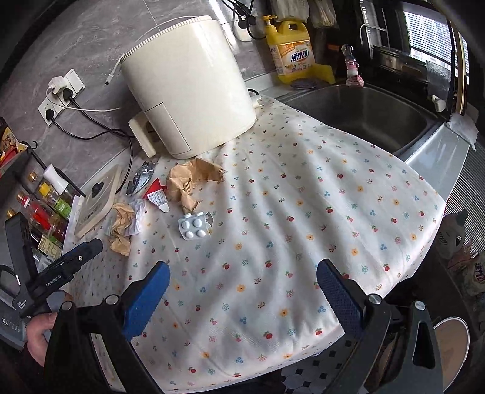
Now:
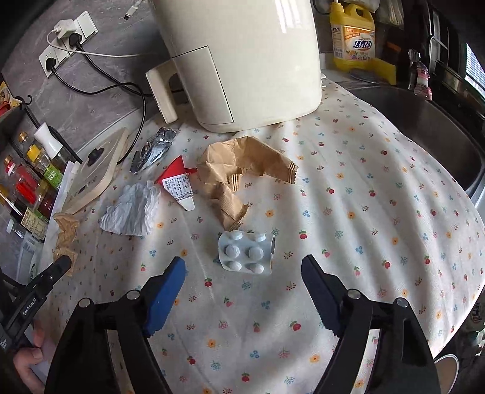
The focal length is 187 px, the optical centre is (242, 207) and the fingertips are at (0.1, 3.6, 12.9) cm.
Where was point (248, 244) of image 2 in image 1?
[193, 218]
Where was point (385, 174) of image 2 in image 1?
[293, 159]
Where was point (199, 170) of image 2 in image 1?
[167, 184]
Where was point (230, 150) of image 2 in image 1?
[187, 169]
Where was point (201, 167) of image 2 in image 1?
[167, 181]
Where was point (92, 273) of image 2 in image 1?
[103, 269]
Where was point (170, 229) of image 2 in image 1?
[154, 225]
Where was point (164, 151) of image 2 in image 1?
[148, 178]
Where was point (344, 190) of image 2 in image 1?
[262, 178]
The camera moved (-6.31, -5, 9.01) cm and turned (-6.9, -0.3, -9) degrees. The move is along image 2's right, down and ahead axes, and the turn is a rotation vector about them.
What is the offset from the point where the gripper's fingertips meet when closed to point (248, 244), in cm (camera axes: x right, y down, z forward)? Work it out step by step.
Match in image 1: (193, 218)
Lens distortion: small
With the camera's turn undone = (193, 218) rotated by (6.9, 0.3, 9) degrees = (195, 188)
Parallax in y = 188 - 244 = -56 px
Pixels from centre = 188 - 207 = -19 px
Depth = (focal length * move down - pixels from centre * move ahead) / parallax = (187 * (-5) - (-19) * 9.01) / (-56) = (-935 - (-171.19)) / (-56) = -763.81 / (-56) = 13.6 cm
Right of the camera = (x - centre x) * depth / focal length = (248 - 242) * 13.6 / 187 = 0.4 cm
Down from the camera = (y - centre y) * depth / focal length = (244 - 207) * 13.6 / 187 = 2.7 cm
From the fingertips = (right, down, depth) - fingertips = (0.4, 2.7, 13.6) - (0.1, 3.6, 12.9) = (0.3, -0.9, 0.7) cm
Between the fingers? maybe
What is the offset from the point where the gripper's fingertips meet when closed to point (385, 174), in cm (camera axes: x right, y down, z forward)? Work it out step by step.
Match in image 1: (293, 159)
Lens distortion: too large to triangulate
Depth ~ 15.1 cm
Right of the camera ~ 15.0 cm
Down from the camera ~ -3.5 cm
From the fingertips = (right, down, depth) - fingertips = (15.0, -3.5, 15.1) - (0.1, 3.6, 12.9) = (14.9, -7.1, 2.2) cm
Between the fingers? no
